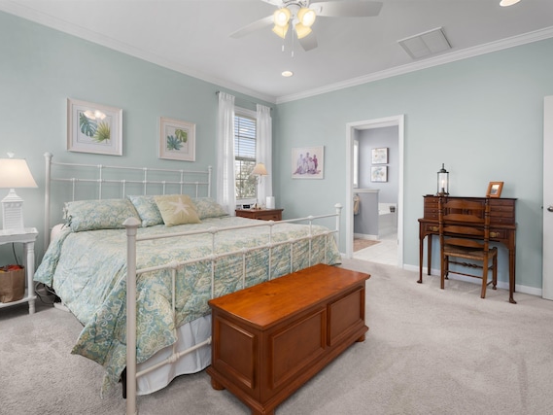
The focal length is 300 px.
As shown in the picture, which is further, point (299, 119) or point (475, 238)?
point (299, 119)

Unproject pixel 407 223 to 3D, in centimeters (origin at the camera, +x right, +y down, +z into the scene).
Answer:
(178, 21, 420)

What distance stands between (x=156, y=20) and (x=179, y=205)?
1.84 metres

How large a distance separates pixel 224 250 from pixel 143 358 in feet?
2.50

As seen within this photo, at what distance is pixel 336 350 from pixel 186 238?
136cm

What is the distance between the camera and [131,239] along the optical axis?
140 cm

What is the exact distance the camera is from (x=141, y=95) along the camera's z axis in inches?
144

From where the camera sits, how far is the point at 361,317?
228 cm

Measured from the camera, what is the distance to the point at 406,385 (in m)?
1.79

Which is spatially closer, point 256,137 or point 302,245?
point 302,245

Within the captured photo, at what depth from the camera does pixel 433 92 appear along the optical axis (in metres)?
3.95

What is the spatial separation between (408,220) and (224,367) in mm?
3351

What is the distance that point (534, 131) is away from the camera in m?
3.33

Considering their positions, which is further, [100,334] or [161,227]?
[161,227]

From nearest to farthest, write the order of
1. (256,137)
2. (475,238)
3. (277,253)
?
(277,253), (475,238), (256,137)

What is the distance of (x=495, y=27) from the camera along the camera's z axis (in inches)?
124

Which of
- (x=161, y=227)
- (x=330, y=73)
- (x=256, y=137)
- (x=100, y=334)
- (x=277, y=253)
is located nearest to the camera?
(x=100, y=334)

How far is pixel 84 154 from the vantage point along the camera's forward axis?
3.24 metres

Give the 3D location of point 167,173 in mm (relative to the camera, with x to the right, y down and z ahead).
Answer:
(-1460, -455, 4002)

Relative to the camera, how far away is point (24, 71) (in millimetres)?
2808

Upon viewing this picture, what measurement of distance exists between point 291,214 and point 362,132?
3.96 m

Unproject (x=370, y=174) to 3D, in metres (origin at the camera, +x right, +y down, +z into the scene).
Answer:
(2.50, -0.88, 8.15)

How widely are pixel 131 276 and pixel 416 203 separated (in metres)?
3.73
